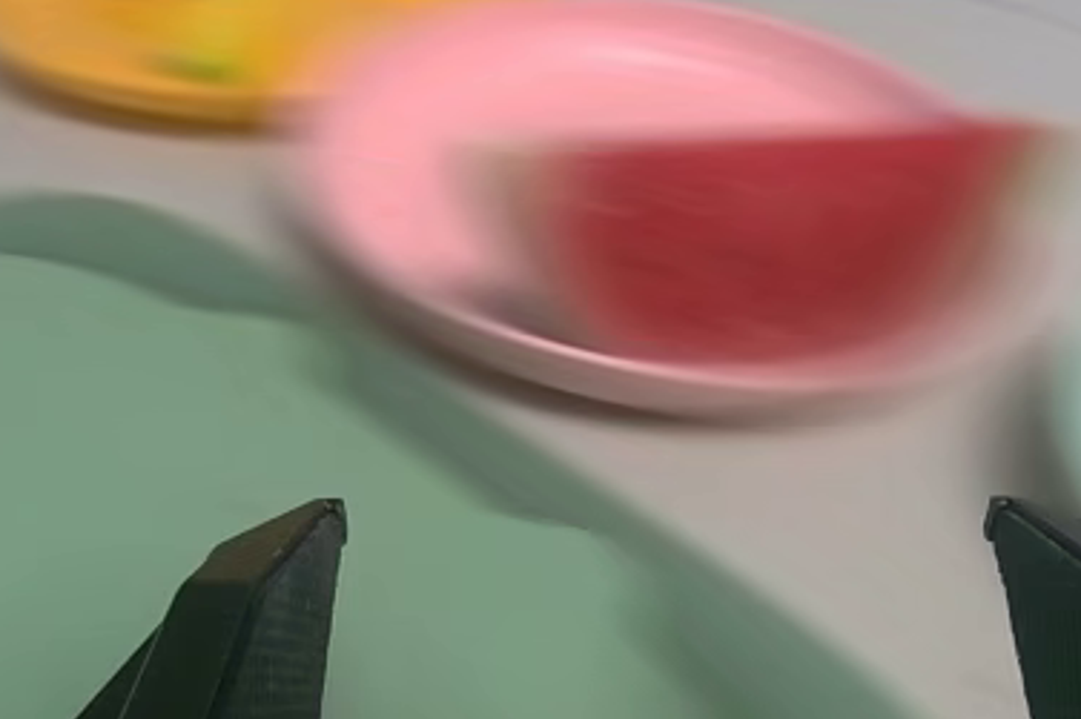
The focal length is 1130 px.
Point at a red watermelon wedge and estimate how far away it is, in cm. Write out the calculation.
Pixel: (686, 250)
Edge pixels: (541, 262), (996, 230)
Size in the image = √((996 - 541)² + (262 - 230)²) = 456 px
Physical size ≈ 10.7 cm
Distance from the camera = focal length × physical size / size in the image = 1130 × 10.7 / 456 = 26.5 cm
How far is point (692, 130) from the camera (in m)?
0.359
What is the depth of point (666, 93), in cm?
37.1
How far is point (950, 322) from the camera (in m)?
0.273
